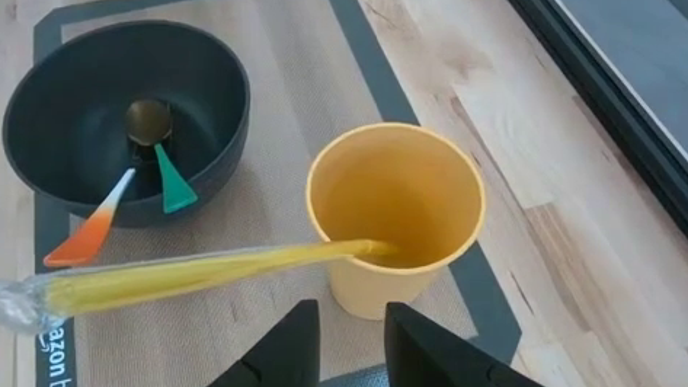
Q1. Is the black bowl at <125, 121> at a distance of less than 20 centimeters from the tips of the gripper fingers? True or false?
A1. false

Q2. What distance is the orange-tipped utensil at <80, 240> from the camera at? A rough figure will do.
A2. It's about 21 centimeters away.

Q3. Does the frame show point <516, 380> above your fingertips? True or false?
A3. False.

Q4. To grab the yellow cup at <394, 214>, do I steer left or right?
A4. Hmm, right.

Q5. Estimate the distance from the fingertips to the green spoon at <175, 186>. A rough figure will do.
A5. That's about 16 centimeters.

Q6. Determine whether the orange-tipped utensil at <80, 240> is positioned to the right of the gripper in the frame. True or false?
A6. false

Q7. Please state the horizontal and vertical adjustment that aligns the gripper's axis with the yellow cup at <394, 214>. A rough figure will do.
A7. It's 4 centimeters to the right and 3 centimeters down.

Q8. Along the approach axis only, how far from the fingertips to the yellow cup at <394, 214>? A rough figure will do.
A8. 17 centimeters along the approach axis.

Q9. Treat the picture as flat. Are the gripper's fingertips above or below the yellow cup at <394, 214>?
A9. In the picture, the gripper's fingertips are below the yellow cup at <394, 214>.

